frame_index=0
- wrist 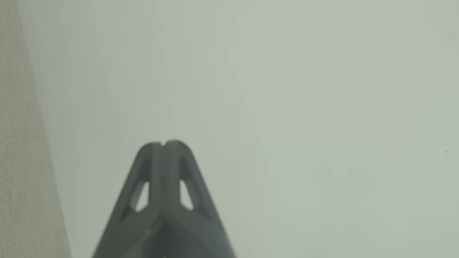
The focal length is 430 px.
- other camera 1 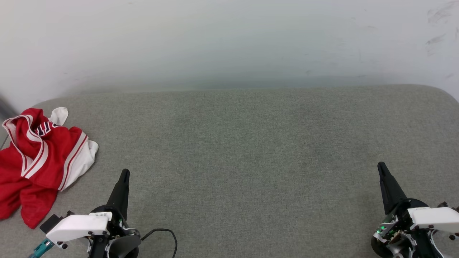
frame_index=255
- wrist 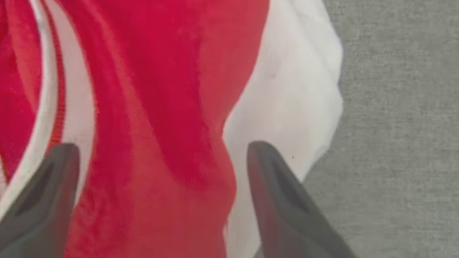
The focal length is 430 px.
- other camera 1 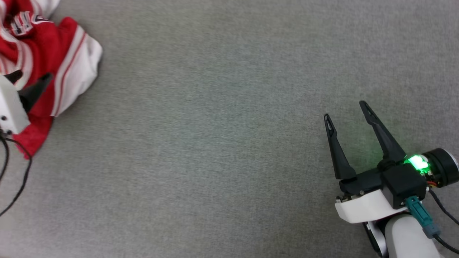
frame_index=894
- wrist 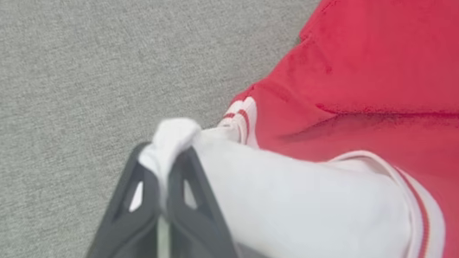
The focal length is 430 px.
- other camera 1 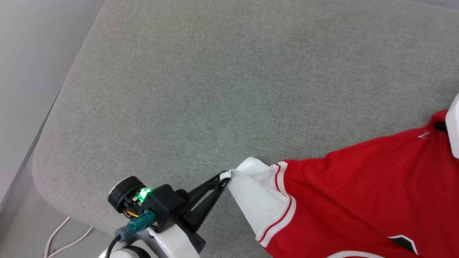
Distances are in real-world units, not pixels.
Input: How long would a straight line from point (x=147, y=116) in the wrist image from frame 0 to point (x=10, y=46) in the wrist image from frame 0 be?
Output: 39.1 centimeters
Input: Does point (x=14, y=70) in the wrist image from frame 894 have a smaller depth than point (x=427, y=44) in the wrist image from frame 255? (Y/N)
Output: N
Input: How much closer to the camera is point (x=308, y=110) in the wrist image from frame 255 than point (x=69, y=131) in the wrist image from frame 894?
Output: 6.1 centimeters
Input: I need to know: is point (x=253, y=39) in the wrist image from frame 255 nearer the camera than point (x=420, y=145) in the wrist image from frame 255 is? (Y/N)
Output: Y
